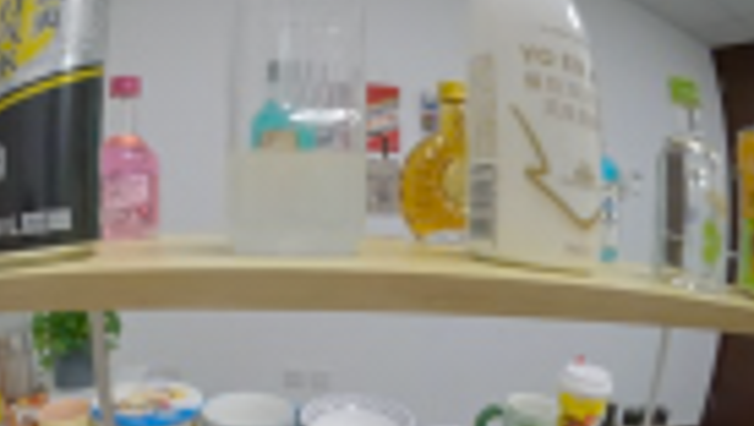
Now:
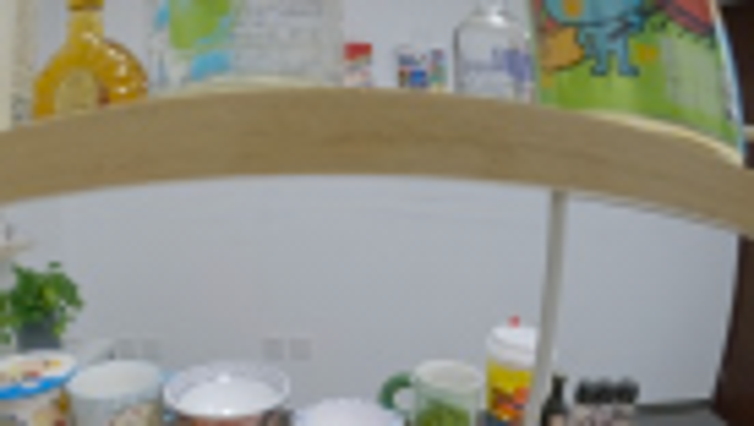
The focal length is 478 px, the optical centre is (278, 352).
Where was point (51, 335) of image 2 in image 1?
[93, 362]
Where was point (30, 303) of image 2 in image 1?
[73, 328]
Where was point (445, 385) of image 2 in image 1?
[533, 413]
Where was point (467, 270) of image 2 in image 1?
hidden
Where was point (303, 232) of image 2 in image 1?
hidden
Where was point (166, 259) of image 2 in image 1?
hidden
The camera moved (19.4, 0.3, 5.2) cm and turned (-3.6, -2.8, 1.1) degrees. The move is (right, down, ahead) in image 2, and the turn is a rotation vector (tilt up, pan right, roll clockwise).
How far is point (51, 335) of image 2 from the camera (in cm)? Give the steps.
Match in image 1: (93, 362)
Lens distortion: too large to triangulate
Depth by eye ≈ 130.3 cm
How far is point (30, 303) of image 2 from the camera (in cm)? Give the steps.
Match in image 1: (73, 328)
Lens distortion: too large to triangulate
Depth by eye ≈ 127.4 cm
